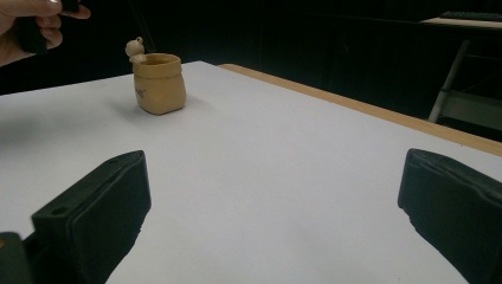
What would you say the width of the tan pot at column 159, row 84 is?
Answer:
73 mm
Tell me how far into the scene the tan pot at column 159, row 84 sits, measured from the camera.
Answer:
377 mm
